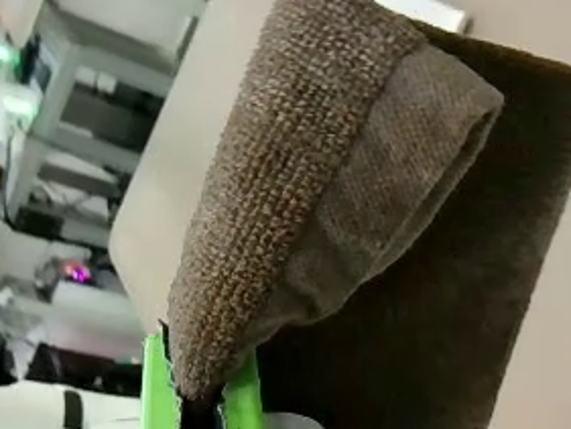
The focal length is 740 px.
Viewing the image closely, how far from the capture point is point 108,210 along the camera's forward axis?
90.44 inches

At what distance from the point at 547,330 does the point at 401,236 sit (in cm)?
31.4

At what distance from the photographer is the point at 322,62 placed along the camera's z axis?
118mm

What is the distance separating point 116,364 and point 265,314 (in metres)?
2.355

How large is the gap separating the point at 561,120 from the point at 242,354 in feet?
0.284

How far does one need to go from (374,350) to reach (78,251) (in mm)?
2414

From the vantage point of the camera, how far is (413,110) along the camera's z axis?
0.390 ft

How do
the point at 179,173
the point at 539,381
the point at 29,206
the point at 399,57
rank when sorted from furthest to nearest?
the point at 29,206 > the point at 179,173 > the point at 539,381 > the point at 399,57

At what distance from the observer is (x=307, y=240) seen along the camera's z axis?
0.396 ft

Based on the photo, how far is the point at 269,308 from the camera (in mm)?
121

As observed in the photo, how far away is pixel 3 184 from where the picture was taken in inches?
83.13

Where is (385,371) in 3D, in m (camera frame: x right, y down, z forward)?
(0.021, 0.032, 0.151)

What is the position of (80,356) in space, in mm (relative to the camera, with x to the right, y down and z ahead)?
(-645, 463, 2295)

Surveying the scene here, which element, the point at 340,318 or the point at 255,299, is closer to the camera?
the point at 255,299

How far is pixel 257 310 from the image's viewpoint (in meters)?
0.120

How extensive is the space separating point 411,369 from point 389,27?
7.1 centimetres

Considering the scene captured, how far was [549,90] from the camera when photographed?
156 mm

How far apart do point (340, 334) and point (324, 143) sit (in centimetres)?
4.6

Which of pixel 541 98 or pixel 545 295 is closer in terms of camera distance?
pixel 541 98

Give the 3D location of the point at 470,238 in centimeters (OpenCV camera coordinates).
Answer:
(3.8, 0.5, 15.1)

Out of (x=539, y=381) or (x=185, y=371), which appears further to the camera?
(x=539, y=381)

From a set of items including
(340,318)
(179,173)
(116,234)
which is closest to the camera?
(340,318)

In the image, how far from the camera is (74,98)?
7.519 feet
